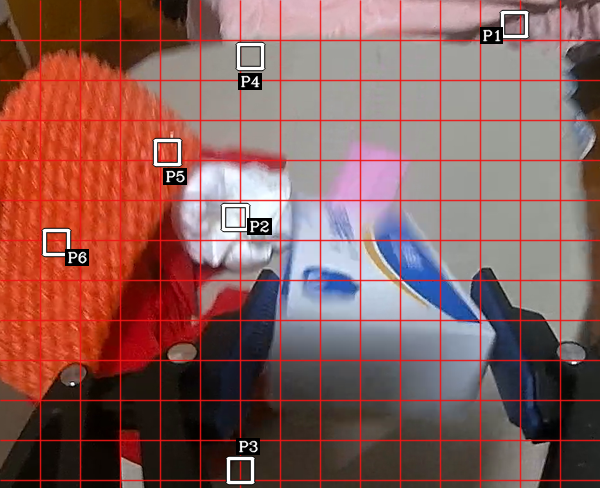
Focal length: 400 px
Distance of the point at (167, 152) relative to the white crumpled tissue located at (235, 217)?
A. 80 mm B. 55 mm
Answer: B. 55 mm
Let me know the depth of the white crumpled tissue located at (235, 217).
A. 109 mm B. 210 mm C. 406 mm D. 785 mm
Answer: B. 210 mm
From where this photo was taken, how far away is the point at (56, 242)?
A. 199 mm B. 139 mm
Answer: B. 139 mm
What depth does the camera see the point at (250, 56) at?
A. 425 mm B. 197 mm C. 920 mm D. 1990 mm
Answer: A. 425 mm
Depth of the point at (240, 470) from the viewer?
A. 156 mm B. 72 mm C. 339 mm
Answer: A. 156 mm
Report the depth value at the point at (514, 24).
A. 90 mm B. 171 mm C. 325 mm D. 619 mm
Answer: D. 619 mm
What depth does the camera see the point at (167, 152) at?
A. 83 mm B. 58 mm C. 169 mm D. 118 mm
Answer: C. 169 mm
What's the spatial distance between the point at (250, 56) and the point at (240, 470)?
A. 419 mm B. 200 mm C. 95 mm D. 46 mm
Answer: A. 419 mm
